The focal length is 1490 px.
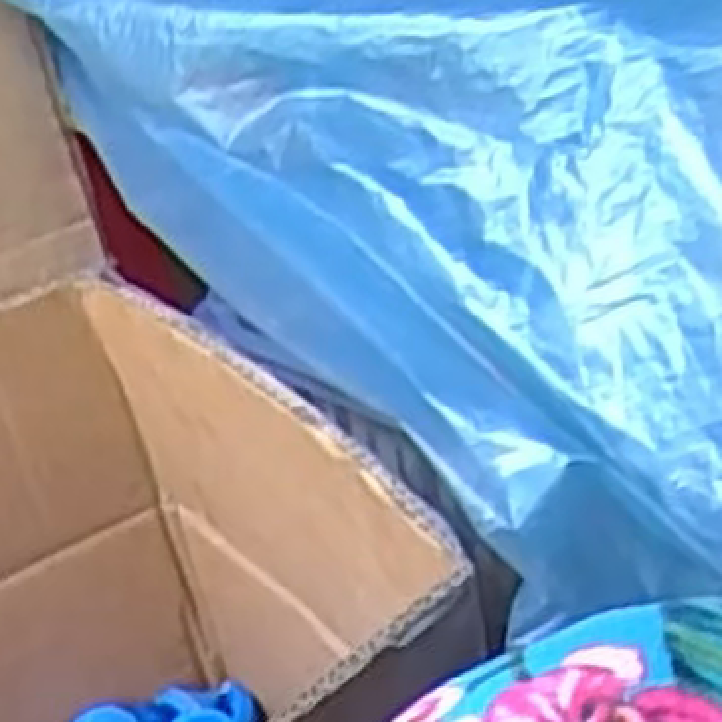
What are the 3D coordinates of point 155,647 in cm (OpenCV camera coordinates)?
(-9.8, 13.8, 72.7)

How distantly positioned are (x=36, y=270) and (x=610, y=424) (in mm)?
315

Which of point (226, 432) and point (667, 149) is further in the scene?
point (226, 432)

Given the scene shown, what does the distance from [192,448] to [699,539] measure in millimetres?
316

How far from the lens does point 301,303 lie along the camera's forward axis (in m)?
0.430

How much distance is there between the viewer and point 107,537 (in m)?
0.690

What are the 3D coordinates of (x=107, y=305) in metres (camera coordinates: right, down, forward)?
(-0.101, -0.022, 0.611)

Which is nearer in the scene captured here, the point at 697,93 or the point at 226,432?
the point at 697,93

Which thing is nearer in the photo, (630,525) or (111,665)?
(630,525)

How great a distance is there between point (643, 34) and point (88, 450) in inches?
14.73

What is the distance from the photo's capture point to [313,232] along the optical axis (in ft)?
1.442

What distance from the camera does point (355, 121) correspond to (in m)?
0.421

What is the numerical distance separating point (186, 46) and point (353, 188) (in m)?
0.073

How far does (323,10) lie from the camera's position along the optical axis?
0.425m

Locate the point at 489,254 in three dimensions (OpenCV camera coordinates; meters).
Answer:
(0.034, -0.028, 0.391)

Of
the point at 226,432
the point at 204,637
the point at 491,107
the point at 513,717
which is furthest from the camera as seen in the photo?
the point at 204,637

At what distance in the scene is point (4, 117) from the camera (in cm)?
58.6

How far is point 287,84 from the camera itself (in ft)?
1.407

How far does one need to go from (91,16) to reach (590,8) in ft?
0.576

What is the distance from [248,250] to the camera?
0.459 m

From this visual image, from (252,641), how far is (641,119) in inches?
17.39

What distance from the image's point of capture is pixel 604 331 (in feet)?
1.203

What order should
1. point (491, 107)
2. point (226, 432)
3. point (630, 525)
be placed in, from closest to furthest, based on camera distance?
point (630, 525) < point (491, 107) < point (226, 432)
